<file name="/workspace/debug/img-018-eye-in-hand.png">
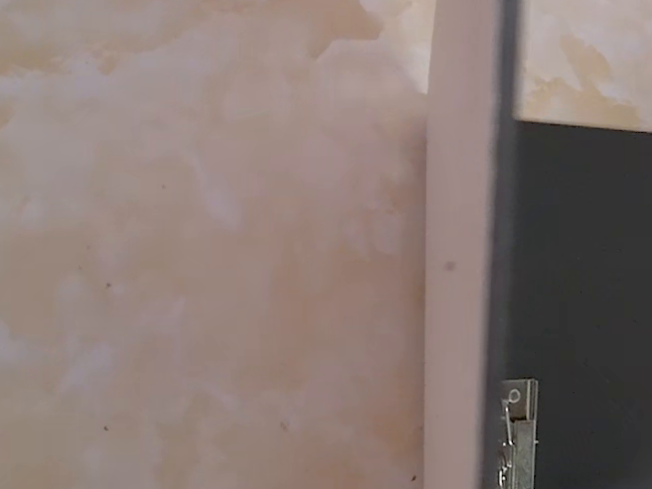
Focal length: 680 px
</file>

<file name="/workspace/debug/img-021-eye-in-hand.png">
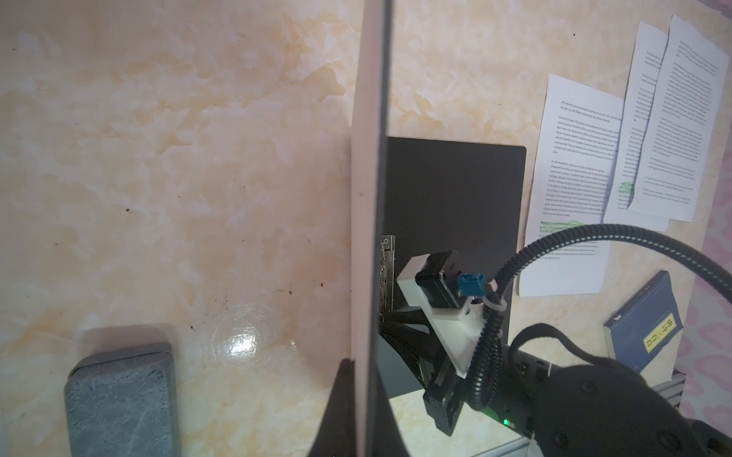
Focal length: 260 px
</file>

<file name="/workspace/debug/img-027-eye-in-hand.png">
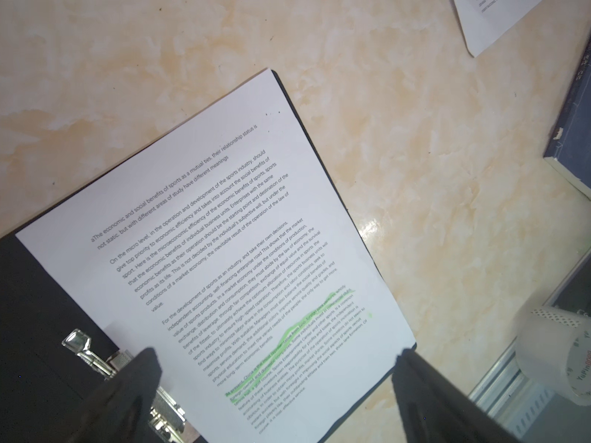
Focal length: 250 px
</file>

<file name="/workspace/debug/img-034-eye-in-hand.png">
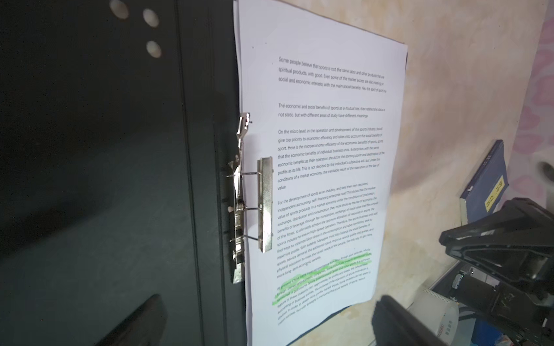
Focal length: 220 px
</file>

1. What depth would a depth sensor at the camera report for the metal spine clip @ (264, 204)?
16.5 cm
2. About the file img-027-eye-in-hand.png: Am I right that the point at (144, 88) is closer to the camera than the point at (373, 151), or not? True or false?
true
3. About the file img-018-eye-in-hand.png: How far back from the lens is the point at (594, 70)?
29.3 cm
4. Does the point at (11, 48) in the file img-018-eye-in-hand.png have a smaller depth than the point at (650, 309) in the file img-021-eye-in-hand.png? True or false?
true
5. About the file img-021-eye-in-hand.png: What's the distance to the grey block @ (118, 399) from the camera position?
20.5 cm
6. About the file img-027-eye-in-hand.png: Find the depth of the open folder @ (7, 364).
15.2 cm
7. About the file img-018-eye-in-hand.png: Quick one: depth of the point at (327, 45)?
27.0 cm
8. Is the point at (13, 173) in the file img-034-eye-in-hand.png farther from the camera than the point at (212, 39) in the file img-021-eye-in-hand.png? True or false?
false
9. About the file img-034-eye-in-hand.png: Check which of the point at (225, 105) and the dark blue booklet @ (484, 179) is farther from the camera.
the dark blue booklet @ (484, 179)
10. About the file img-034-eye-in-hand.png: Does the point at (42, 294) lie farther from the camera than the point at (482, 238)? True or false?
false
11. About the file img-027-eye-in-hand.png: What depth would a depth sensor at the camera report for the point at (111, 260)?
17.0 cm
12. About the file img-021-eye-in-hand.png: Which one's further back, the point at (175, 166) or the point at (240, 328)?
the point at (240, 328)
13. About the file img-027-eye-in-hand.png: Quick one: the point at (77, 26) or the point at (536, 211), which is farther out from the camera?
the point at (536, 211)
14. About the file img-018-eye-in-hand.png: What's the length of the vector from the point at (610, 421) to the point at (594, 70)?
14.8 cm
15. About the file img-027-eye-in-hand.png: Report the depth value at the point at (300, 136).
21.5 cm
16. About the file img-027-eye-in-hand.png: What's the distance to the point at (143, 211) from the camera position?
17.5 cm
